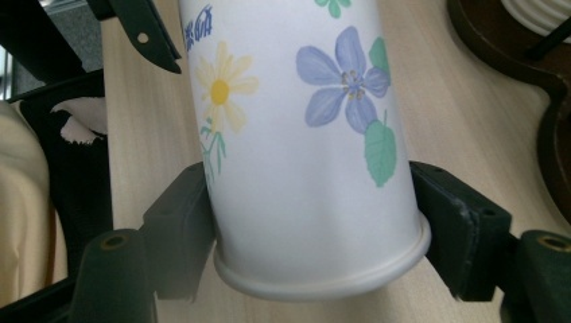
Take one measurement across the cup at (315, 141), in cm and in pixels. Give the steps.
Actual span ~ 4.3 cm
Edges: (204, 156), (400, 130)
Span in the image = sqrt((400 - 204)**2 + (156 - 130)**2) = 198 px
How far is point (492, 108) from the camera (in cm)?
15.1
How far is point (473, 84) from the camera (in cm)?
15.6
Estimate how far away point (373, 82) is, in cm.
5.7
